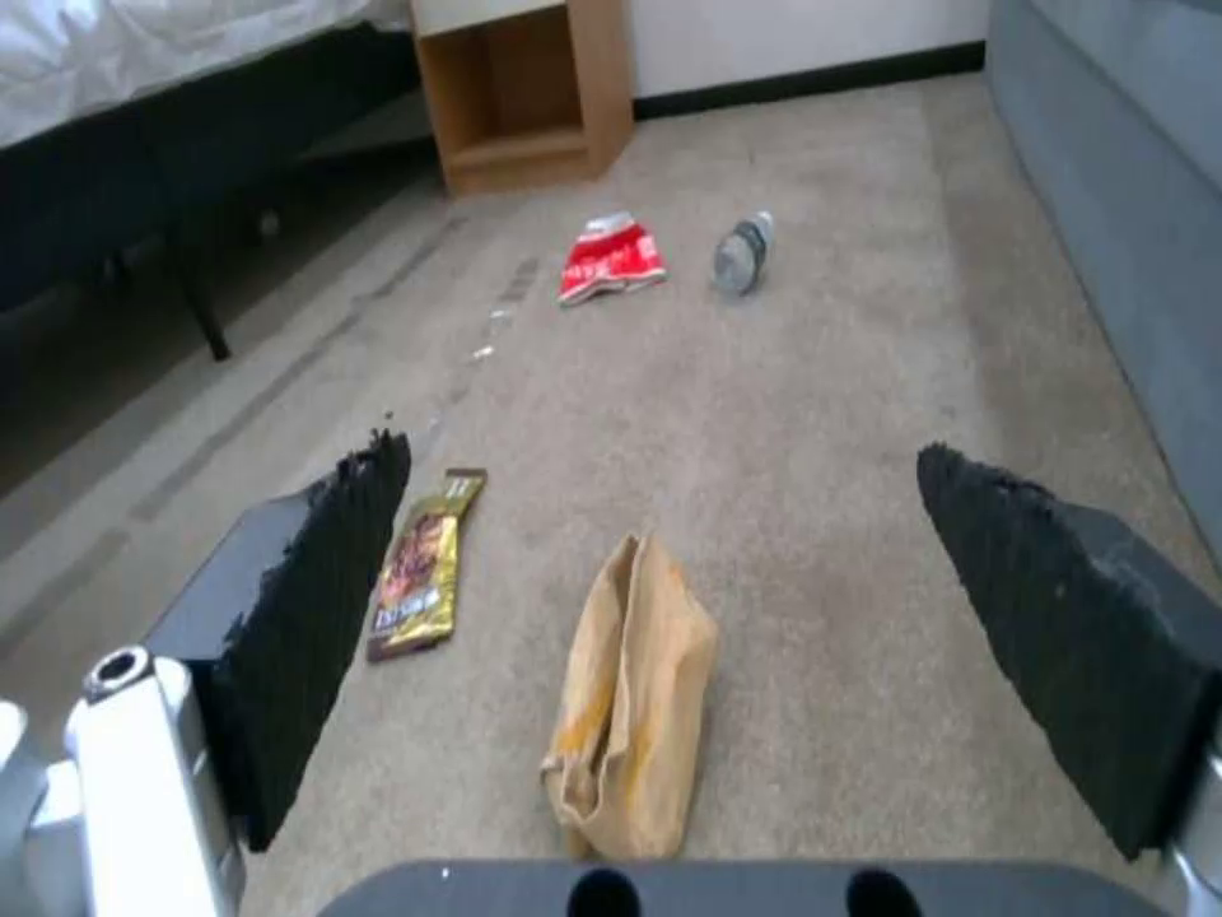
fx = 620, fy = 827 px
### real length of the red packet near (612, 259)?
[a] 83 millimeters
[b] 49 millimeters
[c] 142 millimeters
[c] 142 millimeters

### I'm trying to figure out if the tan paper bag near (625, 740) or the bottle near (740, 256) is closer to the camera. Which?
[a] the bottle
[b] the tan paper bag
[b] the tan paper bag

